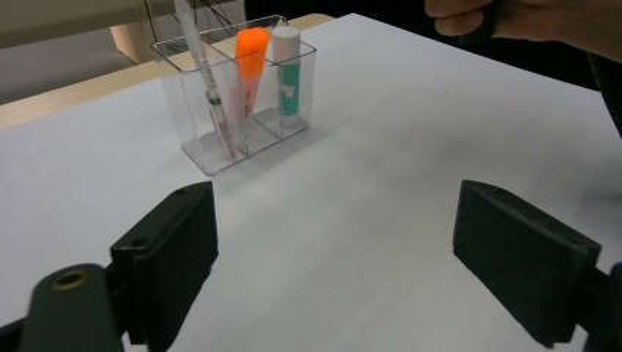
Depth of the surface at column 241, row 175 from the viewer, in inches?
Around 11.4 inches.
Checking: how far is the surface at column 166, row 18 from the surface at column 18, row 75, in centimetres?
Around 87.4 centimetres, point to point.
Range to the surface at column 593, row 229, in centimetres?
Depth: 26.6 centimetres.
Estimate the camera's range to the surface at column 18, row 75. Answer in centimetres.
About 172.9 centimetres.
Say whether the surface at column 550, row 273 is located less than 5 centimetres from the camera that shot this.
nope
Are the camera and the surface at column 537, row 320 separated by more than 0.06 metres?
yep
